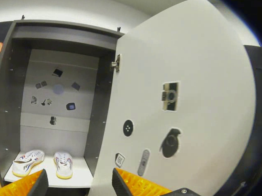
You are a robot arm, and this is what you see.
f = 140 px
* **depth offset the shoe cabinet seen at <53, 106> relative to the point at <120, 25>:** -38.8 cm
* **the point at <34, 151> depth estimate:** 41.4 cm
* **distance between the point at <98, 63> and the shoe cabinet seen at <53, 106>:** 34.8 cm
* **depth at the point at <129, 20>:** 103.3 cm
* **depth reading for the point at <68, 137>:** 61.1 cm
